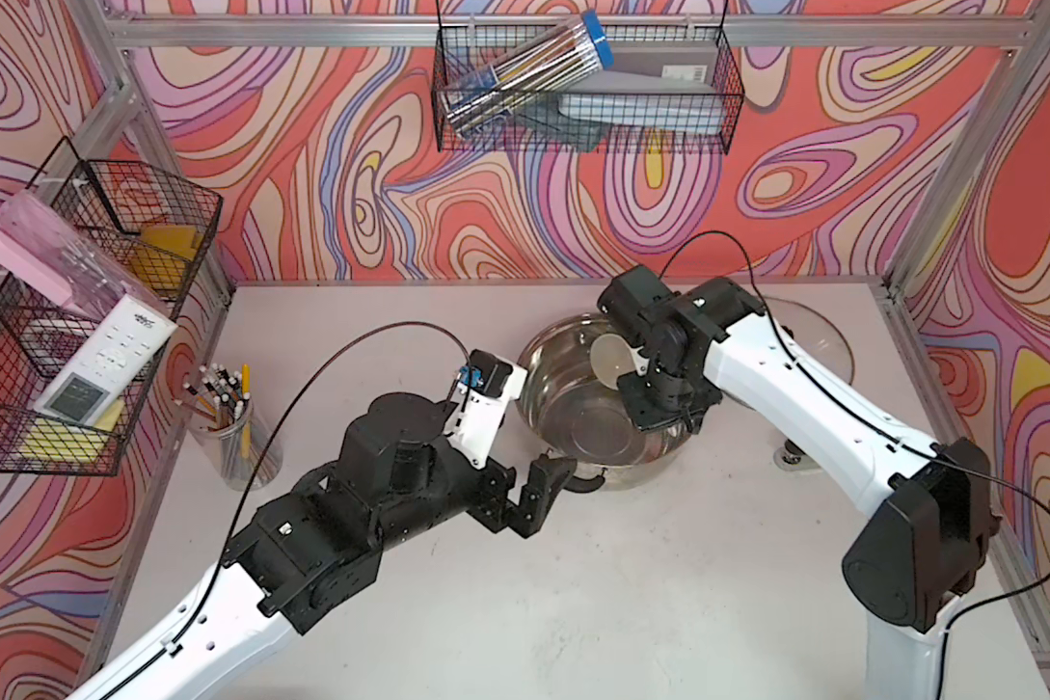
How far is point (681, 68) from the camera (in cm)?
90.1
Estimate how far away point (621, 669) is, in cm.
83.5
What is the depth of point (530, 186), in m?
1.131
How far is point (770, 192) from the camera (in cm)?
113.3
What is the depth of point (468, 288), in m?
1.269
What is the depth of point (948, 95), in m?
1.006
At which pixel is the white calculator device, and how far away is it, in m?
(124, 344), 0.694 m
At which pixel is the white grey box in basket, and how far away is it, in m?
(647, 85), 0.897 m
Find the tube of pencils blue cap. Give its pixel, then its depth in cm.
(473, 105), 82.2 cm
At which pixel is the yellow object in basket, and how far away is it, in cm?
(161, 254), 79.1 cm
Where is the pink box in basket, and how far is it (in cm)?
(47, 247), 72.0 cm
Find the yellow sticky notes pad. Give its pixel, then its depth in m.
(47, 441), 0.736 m
